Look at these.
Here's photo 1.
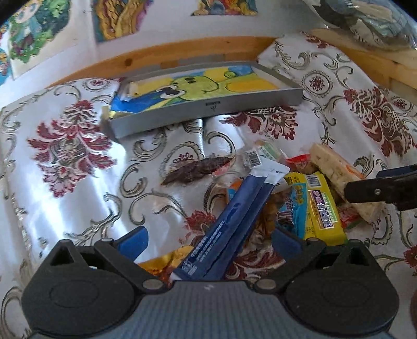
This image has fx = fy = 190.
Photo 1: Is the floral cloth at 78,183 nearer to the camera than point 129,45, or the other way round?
the floral cloth at 78,183
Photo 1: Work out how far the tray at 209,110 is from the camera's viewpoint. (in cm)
around 29.6cm
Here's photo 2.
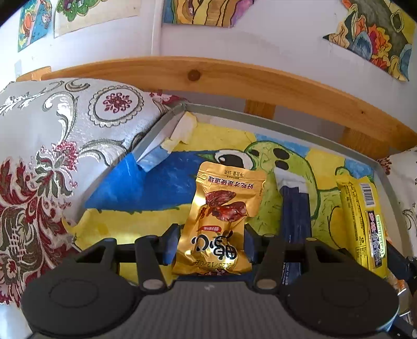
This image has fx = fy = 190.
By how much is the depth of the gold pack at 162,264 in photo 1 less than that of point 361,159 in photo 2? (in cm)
7.7cm
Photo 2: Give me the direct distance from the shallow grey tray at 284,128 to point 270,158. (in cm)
around 6.0cm
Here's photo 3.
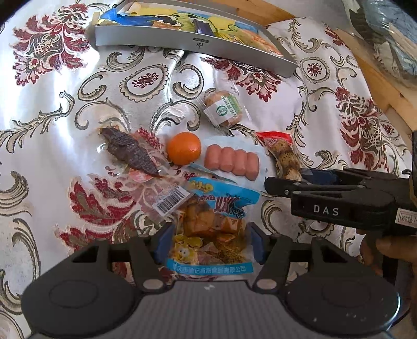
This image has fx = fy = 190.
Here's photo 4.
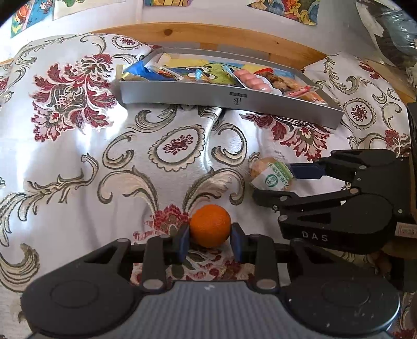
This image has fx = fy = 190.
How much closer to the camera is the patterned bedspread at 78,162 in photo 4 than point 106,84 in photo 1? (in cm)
17.0cm
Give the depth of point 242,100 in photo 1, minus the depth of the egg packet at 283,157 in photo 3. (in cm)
6.7cm
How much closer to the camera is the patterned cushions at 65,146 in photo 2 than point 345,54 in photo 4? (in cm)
17.0cm
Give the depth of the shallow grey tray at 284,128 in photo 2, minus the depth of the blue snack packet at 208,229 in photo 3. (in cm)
12.9cm
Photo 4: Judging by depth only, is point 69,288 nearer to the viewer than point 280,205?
yes
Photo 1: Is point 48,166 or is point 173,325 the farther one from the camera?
point 48,166
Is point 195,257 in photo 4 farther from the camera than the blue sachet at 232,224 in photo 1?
no
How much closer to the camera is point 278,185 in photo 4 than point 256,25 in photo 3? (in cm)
20.3cm
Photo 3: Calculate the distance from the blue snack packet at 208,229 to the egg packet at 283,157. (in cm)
around 14.4cm
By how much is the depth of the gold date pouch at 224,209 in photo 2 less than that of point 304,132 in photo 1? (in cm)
14.1cm
